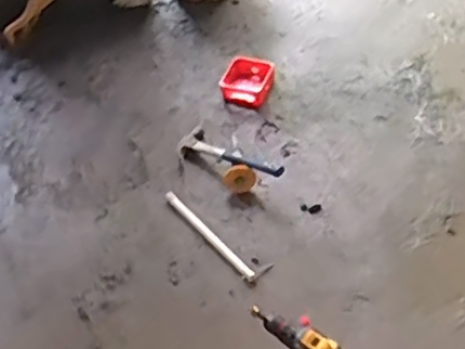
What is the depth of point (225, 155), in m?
1.714
